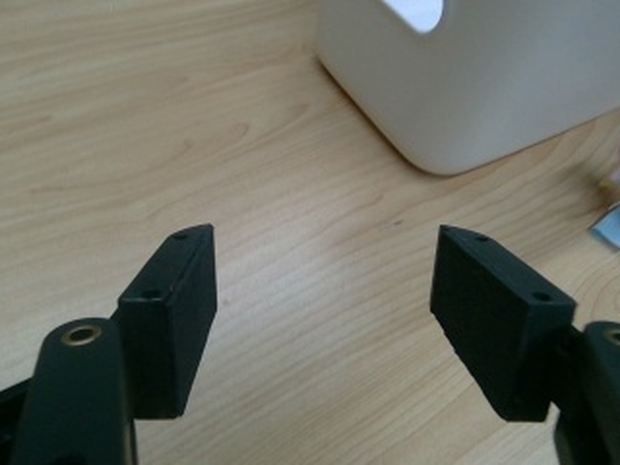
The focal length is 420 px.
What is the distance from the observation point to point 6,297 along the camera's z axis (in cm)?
20.3

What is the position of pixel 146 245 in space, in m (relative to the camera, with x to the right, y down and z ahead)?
(-0.092, 0.007, 0.230)

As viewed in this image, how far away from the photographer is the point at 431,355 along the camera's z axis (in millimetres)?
225

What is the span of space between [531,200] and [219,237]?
0.21 metres

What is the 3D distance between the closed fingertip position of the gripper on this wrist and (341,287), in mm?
127

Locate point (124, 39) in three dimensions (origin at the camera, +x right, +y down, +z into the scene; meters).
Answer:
(-0.146, -0.152, 0.321)

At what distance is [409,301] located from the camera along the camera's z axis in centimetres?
24.0

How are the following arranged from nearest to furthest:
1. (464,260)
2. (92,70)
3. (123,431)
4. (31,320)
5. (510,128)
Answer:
(123,431) → (464,260) → (31,320) → (510,128) → (92,70)

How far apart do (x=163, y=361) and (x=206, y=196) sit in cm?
19.2

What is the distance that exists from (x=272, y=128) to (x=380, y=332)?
0.16 meters

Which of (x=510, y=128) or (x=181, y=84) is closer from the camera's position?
(x=510, y=128)

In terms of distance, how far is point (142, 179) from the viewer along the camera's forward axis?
253 millimetres

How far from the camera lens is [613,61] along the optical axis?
10.71 inches

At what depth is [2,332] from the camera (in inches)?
7.66

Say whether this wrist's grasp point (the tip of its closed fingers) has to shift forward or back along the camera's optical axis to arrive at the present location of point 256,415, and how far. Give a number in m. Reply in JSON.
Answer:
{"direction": "forward", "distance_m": 0.082}

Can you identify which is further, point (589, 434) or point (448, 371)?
point (448, 371)

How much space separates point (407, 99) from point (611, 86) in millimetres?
159

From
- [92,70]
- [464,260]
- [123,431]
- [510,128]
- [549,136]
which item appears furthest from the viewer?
[549,136]

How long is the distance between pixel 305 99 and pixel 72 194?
17.4 cm

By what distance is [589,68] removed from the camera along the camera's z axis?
262mm

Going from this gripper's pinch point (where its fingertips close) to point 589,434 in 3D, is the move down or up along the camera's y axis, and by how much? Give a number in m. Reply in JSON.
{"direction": "down", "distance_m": 0.022}

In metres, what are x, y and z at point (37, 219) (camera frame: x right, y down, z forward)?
(-0.153, -0.007, 0.227)

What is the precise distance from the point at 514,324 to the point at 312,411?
148 millimetres

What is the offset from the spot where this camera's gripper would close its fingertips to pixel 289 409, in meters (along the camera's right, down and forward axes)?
(-0.013, 0.077, 0.086)

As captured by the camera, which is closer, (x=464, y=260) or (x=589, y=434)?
(x=589, y=434)

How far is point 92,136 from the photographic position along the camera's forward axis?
0.27m

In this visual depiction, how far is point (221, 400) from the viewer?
0.646ft
